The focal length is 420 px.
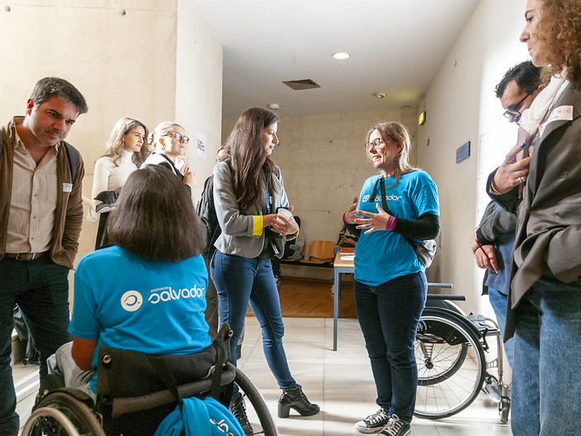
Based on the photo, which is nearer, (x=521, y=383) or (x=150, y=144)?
(x=521, y=383)

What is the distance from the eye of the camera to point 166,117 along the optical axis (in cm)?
351

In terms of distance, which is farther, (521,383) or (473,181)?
(473,181)

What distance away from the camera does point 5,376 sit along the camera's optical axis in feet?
5.25

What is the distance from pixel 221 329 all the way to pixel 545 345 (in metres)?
0.82

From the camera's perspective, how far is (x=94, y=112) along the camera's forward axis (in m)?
3.49

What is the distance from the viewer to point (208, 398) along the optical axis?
108 cm

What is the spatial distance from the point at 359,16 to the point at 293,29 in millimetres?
705

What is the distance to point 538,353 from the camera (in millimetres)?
1010

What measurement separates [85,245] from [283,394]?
2166 mm

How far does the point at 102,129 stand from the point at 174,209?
106 inches

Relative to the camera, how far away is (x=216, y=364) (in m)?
1.13

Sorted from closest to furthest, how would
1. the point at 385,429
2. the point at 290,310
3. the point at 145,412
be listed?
the point at 145,412, the point at 385,429, the point at 290,310

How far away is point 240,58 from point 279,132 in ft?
10.1

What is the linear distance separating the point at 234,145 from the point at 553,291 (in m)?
1.53

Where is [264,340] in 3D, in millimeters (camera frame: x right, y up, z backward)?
(-128, -612, -2134)

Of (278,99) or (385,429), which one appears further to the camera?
(278,99)

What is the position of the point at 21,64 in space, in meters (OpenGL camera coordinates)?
(-2.14, 1.23, -3.47)

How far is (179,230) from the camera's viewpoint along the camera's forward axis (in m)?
1.18

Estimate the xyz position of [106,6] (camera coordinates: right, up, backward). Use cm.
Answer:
(-148, 170, -347)

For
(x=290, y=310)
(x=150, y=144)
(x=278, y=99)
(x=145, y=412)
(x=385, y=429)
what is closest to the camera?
(x=145, y=412)

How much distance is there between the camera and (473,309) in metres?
3.41

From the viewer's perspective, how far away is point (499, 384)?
7.27 feet
